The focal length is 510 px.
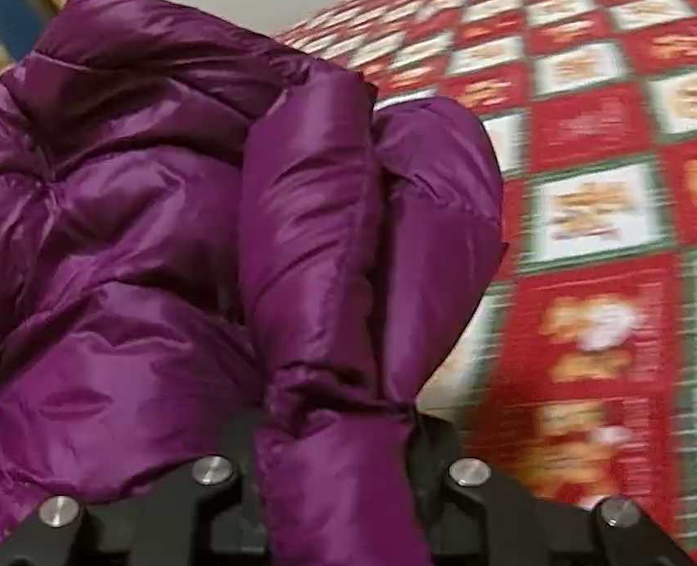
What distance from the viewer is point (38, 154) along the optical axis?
0.160 metres

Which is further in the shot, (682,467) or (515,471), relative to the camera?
(515,471)

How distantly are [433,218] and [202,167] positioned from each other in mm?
77

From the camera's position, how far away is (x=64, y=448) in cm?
10.4

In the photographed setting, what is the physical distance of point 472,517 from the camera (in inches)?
2.88

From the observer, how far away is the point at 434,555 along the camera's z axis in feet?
0.223

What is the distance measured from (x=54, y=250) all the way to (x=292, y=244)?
0.090 meters

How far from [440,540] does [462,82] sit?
468 mm

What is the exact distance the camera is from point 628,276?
0.228 meters

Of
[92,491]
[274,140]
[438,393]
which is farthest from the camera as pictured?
[438,393]

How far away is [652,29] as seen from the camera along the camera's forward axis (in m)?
0.357

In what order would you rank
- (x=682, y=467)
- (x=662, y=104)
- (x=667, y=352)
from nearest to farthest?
(x=682, y=467) → (x=667, y=352) → (x=662, y=104)

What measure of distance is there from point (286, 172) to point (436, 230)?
3.8cm

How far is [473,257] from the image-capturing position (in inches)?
4.35

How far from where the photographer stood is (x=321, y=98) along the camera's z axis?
129 mm

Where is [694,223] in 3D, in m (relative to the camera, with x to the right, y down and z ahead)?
(0.184, -0.028, 0.221)

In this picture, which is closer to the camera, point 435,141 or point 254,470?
point 254,470

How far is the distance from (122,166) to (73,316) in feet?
0.166

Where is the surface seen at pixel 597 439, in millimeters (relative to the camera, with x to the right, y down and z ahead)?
(103, 66, 184)

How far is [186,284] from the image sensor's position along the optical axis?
5.33 inches

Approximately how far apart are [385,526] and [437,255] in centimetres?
5.7

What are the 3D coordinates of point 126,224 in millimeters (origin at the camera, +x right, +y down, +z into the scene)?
(-67, -17, 141)
